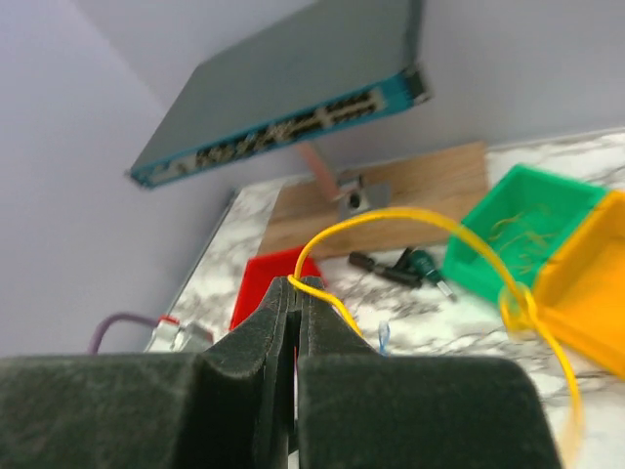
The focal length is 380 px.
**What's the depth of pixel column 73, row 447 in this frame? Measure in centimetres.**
2.9

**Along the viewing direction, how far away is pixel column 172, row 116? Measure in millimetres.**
641

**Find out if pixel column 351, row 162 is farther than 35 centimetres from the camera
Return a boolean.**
True

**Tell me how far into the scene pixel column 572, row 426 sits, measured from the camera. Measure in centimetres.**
38.4

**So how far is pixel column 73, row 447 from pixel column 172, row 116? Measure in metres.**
0.686

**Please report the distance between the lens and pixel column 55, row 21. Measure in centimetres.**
69.7

